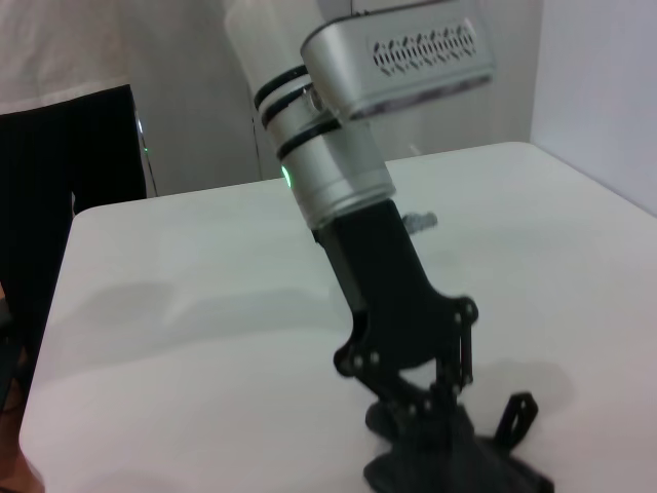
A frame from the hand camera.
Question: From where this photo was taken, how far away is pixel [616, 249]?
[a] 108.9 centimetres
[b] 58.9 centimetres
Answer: [b] 58.9 centimetres

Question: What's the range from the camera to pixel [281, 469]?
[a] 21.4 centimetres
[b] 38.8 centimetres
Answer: [b] 38.8 centimetres

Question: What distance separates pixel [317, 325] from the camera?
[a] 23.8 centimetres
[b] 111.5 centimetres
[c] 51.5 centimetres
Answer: [c] 51.5 centimetres

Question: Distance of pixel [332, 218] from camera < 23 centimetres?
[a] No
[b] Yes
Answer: [a] No

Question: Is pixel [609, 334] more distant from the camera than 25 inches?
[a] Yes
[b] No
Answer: [b] No

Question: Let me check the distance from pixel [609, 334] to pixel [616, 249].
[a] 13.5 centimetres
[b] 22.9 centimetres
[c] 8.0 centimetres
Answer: [a] 13.5 centimetres

